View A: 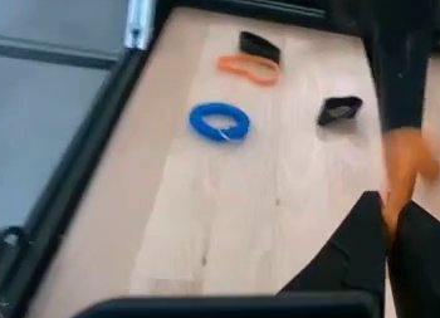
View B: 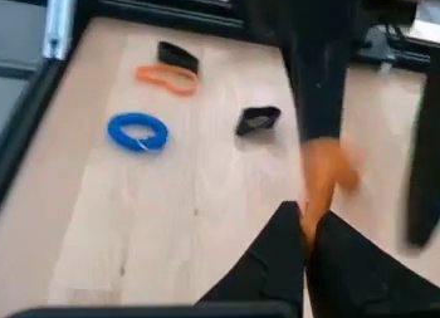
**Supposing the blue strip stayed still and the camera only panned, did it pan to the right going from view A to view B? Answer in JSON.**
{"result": "yes"}

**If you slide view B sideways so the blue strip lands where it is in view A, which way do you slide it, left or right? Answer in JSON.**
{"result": "right"}

